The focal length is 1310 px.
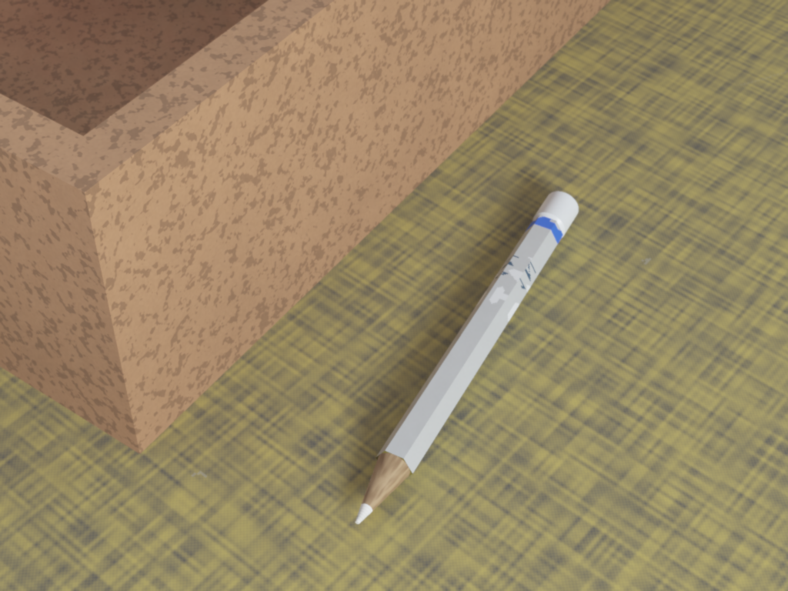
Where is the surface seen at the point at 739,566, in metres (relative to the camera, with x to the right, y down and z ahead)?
(0.070, 0.055, 0.263)

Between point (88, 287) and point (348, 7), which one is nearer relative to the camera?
point (88, 287)

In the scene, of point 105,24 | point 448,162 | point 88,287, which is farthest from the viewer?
point 105,24

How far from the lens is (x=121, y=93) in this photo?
362 millimetres

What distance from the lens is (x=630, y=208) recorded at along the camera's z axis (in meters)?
0.337

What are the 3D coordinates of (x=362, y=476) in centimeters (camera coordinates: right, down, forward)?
(-0.7, 3.8, 27.7)

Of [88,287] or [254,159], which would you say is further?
[254,159]

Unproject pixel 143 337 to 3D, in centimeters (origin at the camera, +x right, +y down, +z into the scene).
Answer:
(-5.0, 0.8, 26.2)

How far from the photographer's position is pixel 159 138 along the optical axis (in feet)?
0.781

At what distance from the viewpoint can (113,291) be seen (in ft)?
0.809

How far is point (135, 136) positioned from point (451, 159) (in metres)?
0.128

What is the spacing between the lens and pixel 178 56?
14.74 inches

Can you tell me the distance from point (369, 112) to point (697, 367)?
95mm

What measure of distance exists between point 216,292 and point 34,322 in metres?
0.038

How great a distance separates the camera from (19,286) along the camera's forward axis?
0.265 m

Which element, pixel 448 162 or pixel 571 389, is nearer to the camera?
pixel 571 389

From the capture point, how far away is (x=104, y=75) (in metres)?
0.368

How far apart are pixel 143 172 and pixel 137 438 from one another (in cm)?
6.6

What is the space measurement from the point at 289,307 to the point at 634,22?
0.154m

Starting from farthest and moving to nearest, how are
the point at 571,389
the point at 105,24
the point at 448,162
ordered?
the point at 105,24, the point at 448,162, the point at 571,389

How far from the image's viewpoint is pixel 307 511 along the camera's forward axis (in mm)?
271

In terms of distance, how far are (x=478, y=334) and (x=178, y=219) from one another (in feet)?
0.251

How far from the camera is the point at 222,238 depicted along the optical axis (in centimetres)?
27.1
